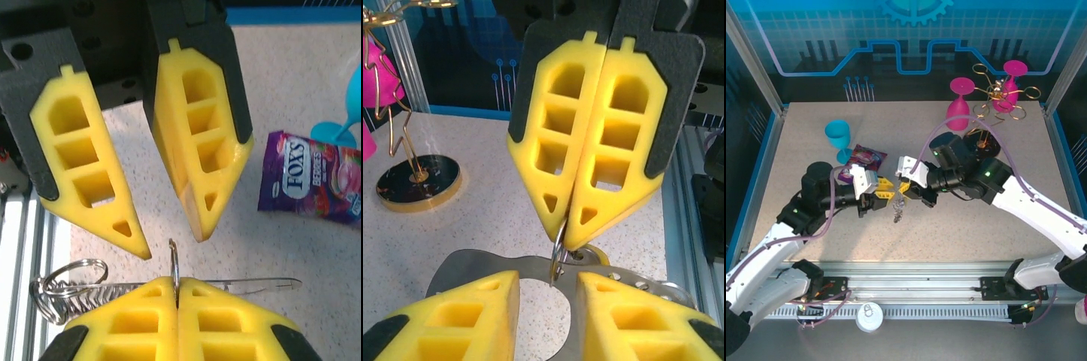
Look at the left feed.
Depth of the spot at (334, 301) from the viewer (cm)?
That's 36.3 centimetres.
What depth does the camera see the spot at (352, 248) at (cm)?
The spot at (352, 248) sits about 39.7 centimetres away.
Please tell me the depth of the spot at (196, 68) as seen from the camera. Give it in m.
Depth: 0.095 metres.
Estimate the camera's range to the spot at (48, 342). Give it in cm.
I'd say 32.0 centimetres.
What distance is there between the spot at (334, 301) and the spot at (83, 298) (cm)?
Around 30.5 centimetres.
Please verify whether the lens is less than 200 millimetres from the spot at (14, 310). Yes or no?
No.
